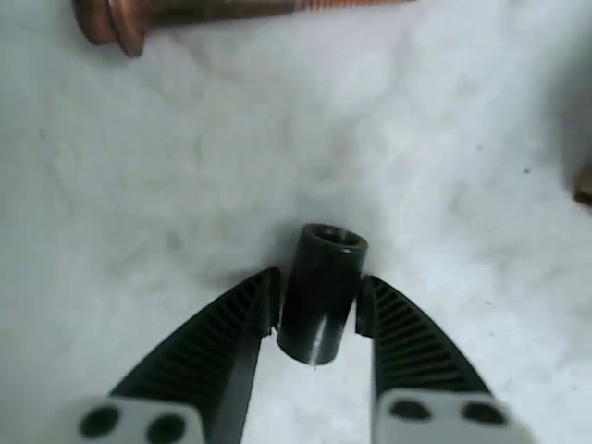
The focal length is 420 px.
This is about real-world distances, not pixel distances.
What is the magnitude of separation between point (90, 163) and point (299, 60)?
2.54 inches

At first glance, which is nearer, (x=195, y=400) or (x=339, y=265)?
(x=195, y=400)

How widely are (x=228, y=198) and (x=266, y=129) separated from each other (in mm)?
23

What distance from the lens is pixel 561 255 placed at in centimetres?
12.3

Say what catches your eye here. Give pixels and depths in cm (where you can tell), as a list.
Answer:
- bolt [231,11]
- sleeve [321,287]: 11.9 cm

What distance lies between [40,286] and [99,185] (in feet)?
0.128

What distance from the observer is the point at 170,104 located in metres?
0.112

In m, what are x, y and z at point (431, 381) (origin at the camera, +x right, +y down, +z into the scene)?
(0.026, 0.033, 0.087)

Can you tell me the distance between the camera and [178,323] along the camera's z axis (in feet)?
0.445

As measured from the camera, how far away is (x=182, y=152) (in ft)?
0.382

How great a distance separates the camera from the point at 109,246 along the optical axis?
0.126 meters

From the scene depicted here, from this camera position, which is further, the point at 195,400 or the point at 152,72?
the point at 152,72

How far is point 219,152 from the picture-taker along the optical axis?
0.381 ft

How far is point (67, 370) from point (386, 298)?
10.8 centimetres

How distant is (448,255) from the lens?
12.5cm

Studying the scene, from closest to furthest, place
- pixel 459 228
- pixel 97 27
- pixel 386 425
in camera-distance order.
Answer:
1. pixel 386 425
2. pixel 97 27
3. pixel 459 228

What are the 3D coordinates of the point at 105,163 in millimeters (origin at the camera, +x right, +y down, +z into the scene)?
(-56, -17, 118)

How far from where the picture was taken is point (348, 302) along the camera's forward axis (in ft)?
0.404
